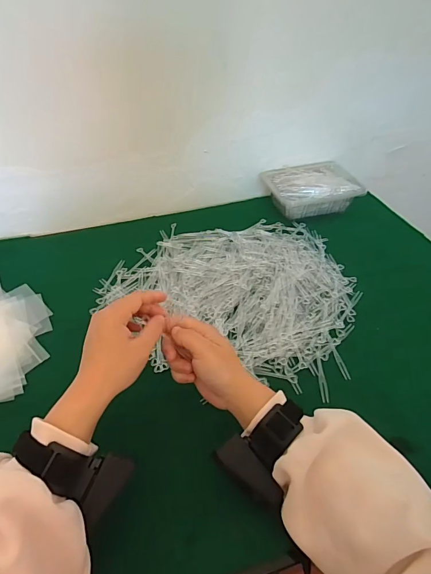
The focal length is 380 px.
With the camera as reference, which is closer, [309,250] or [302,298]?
[302,298]

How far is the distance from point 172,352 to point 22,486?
0.185 m

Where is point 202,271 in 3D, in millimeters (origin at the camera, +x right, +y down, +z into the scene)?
(-21, -25, 619)

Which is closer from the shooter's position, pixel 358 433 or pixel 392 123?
pixel 358 433

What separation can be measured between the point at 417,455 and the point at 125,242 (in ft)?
1.826

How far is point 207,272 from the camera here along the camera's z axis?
2.033ft

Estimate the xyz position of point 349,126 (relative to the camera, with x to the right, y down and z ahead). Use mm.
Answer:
(278, -331, 785)

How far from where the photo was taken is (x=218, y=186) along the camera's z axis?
76.9 centimetres

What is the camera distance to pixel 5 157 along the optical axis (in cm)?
63.1

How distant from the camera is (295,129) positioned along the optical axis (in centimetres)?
74.0

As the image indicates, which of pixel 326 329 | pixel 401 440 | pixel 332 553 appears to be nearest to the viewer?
pixel 332 553

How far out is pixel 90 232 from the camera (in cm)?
74.6

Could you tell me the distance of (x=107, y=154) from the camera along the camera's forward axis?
2.289ft

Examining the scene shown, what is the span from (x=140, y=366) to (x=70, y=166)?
465mm

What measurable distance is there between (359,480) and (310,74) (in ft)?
2.173

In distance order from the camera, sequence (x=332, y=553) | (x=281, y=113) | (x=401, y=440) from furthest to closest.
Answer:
(x=281, y=113), (x=401, y=440), (x=332, y=553)

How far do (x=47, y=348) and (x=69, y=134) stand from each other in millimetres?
373

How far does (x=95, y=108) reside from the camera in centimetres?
65.2

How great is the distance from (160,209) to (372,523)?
2.056ft

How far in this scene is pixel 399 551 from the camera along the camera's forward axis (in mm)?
306

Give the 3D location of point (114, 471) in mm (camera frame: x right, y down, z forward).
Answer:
(-92, 169, 349)

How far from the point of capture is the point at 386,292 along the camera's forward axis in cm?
58.9

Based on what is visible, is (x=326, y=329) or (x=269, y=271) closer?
(x=326, y=329)
